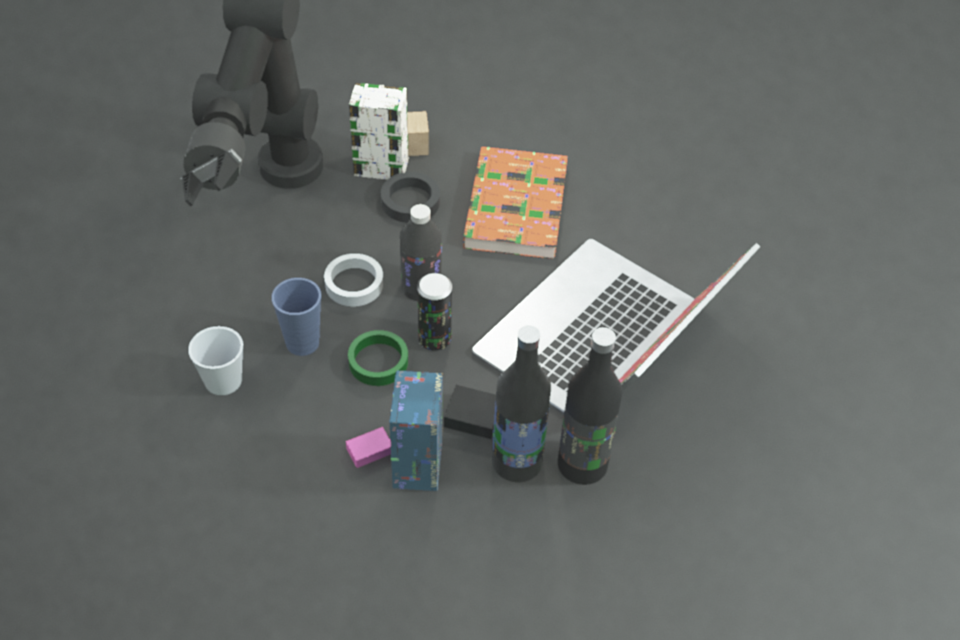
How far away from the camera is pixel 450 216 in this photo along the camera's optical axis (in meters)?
2.148

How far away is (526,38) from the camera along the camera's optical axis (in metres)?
2.480

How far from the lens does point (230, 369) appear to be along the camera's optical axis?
6.014ft

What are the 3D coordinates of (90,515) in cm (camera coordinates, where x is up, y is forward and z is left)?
(-28.0, 174.3, 55.8)

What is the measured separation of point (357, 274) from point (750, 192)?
731mm

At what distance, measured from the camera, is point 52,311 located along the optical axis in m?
1.984

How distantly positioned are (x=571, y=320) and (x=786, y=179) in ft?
1.791

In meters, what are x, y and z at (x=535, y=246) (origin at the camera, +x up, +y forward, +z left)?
(0.125, 2.074, -0.095)

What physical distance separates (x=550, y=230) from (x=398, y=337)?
13.64 inches

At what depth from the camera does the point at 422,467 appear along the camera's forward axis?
173.8 cm

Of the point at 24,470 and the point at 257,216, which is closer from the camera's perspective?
the point at 24,470

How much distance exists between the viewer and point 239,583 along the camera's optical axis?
168.1 centimetres

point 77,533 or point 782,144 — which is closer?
point 77,533

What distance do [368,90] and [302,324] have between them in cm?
47.5

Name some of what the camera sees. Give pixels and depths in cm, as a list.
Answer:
- block (369,447): 180.7 cm

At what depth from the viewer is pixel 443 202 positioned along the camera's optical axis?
2170 mm

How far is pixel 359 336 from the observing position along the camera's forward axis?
6.355ft

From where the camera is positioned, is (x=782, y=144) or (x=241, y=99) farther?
(x=782, y=144)
